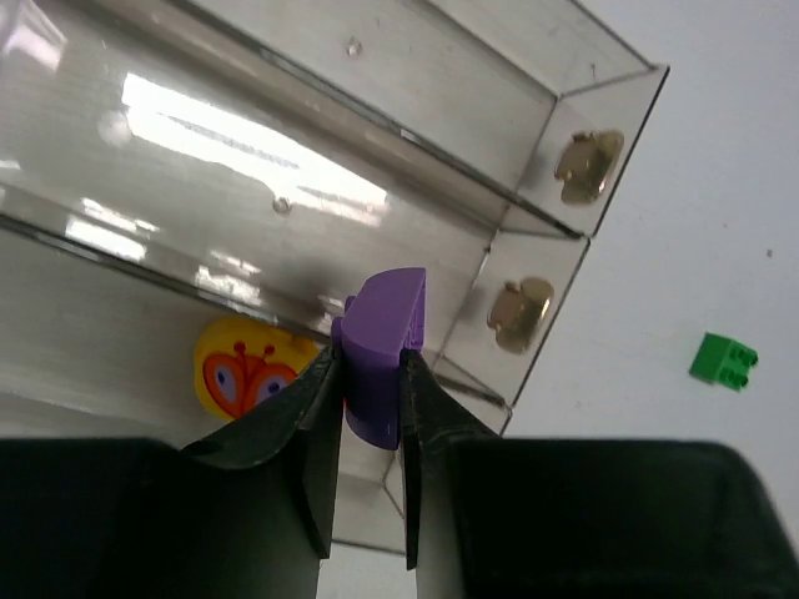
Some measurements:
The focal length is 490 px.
Which horizontal direction in the frame leads the green lego at pixel (722, 361) to the purple lego at pixel (381, 323)?
Left

Does the green lego at pixel (722, 361) have a width above 2.1 inches?
No

In terms of distance from the camera, is the purple lego at pixel (381, 323) closer or farther than the green lego at pixel (722, 361)?
Closer

